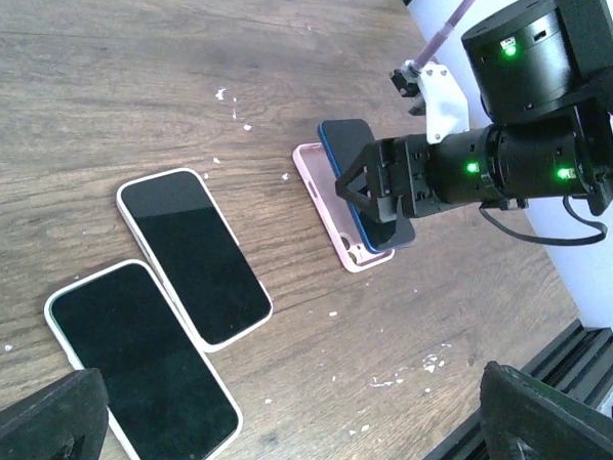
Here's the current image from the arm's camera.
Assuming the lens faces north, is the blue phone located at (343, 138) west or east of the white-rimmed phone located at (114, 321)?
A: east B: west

A

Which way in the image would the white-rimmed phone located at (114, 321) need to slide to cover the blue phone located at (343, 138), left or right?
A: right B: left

A

